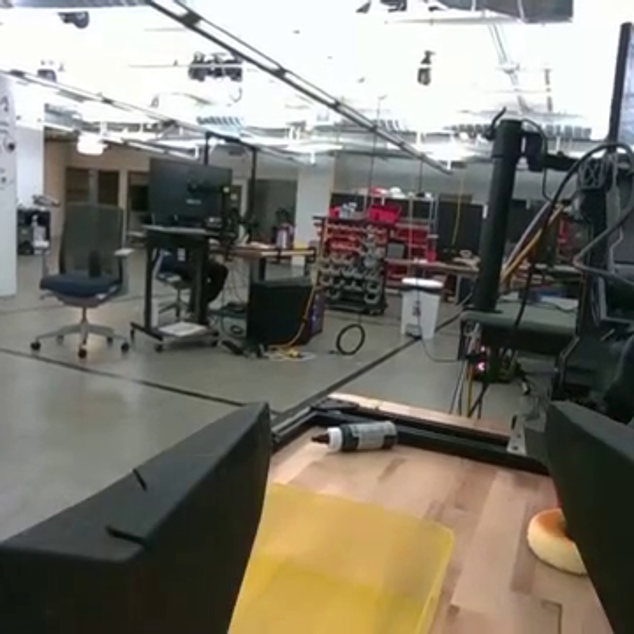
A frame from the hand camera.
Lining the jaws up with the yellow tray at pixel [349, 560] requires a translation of 2cm left and 30cm down.
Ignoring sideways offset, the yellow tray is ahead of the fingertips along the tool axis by 29cm.
